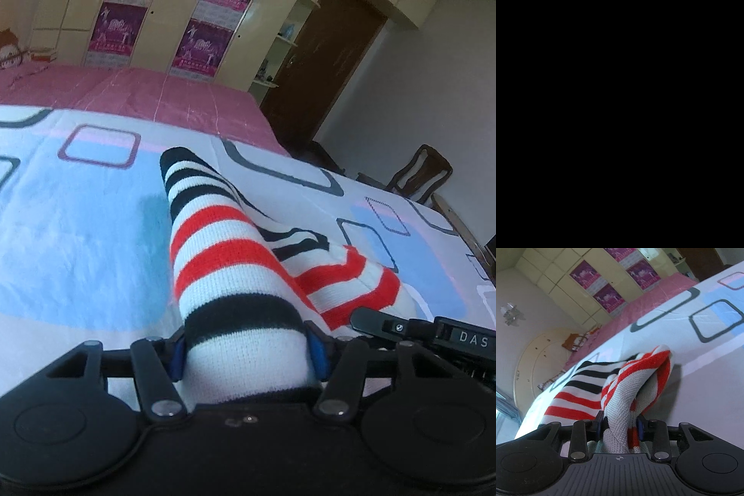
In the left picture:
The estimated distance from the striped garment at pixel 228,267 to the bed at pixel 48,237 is 18.3 cm.
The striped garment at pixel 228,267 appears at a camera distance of 13.6 cm.
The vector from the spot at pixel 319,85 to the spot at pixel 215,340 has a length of 337.2 cm.
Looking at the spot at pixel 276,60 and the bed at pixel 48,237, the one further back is the spot at pixel 276,60.
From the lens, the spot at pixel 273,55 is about 233.8 cm away.
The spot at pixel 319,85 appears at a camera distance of 278.1 cm.
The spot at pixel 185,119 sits 106.4 cm from the camera.
